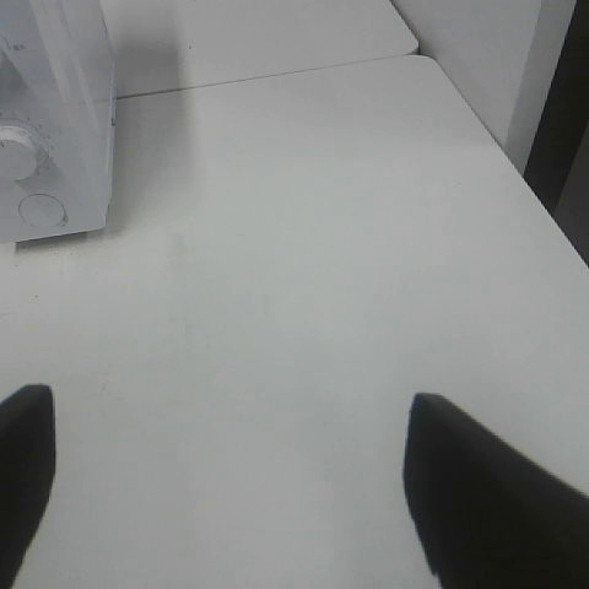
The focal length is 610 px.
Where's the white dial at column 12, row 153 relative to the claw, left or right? left
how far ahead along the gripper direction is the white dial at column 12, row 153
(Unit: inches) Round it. 13
